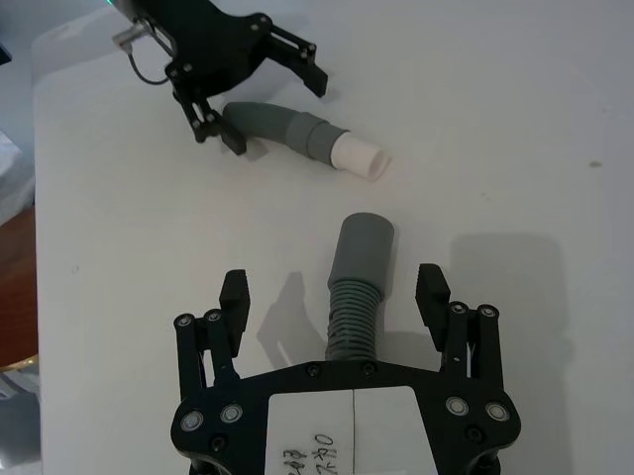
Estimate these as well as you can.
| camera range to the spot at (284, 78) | 32.9 centimeters |
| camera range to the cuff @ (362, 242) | 18.0 centimeters |
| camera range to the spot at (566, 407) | 14.5 centimeters |
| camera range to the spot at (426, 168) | 23.0 centimeters |
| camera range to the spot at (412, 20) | 32.2 centimeters |
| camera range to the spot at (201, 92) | 26.8 centimeters |
